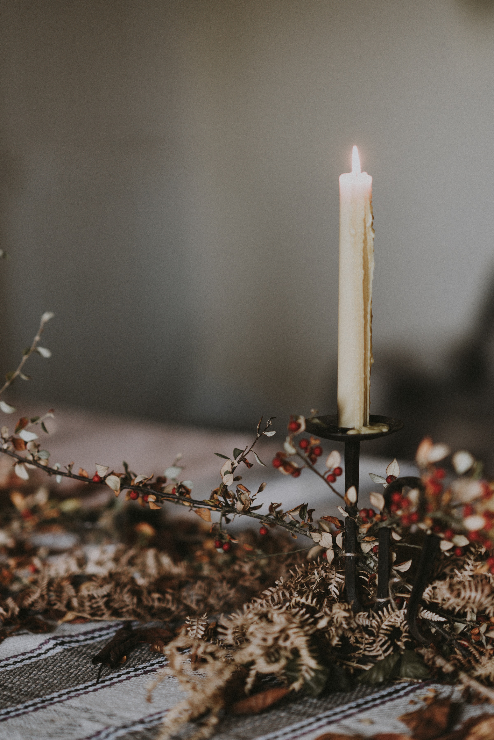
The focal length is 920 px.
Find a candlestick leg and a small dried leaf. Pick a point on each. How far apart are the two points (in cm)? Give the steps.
Candlestick leg: at (350, 522), depth ≈ 62.2 cm
Small dried leaf: at (258, 701), depth ≈ 59.5 cm
Offset in the image plane ≈ 12.8 cm
Depth offset = 62.2 - 59.5 = 2.7 cm
Distance = √(offset in the image plane² + depth offset²) = √(12.8² + 2.7²) = 13.1 cm
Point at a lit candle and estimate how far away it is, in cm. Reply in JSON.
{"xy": [355, 299], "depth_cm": 59.8}
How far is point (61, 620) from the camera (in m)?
0.748
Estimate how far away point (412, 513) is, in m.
0.557
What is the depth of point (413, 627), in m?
0.614
